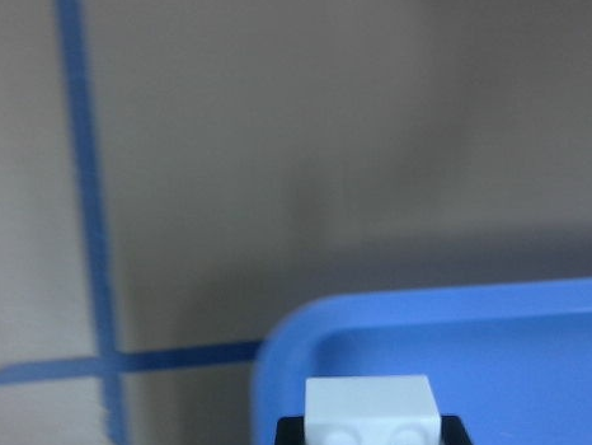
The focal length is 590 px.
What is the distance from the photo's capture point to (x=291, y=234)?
250 mm

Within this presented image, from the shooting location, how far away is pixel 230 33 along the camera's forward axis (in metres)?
0.234

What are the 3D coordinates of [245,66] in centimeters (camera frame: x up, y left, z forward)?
(6.2, 2.0, 23.7)

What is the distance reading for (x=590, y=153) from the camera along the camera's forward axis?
251mm

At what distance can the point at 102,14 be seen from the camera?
0.230 meters

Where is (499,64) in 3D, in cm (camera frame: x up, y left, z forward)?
(6.5, -8.4, 24.2)

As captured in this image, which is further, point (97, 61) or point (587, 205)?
point (587, 205)

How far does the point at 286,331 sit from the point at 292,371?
18 millimetres

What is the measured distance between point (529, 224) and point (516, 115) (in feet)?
0.157

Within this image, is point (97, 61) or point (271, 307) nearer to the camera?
point (97, 61)

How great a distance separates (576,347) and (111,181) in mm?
219

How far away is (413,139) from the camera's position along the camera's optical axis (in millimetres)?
246

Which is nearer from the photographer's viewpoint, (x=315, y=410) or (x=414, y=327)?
(x=315, y=410)

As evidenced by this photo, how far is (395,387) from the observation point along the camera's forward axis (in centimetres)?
14.5

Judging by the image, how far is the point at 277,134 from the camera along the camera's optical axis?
24.2 cm

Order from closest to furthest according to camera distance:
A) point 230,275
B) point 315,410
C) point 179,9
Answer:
point 315,410, point 179,9, point 230,275

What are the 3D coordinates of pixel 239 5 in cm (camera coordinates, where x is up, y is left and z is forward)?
(8.4, 2.2, 23.2)

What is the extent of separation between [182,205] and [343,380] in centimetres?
12.2

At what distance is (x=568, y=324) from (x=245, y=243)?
0.497 ft

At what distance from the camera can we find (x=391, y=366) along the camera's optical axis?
0.262 metres

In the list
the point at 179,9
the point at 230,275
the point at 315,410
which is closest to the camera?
the point at 315,410

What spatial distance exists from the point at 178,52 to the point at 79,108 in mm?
45

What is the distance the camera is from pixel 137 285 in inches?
9.86
